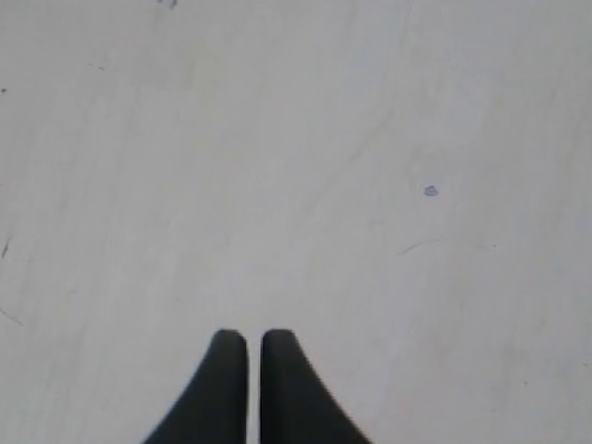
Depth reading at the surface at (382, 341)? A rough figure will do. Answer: 10 in
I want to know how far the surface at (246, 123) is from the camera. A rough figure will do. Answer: 10 in
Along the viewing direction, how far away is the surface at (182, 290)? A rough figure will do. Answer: 10 in
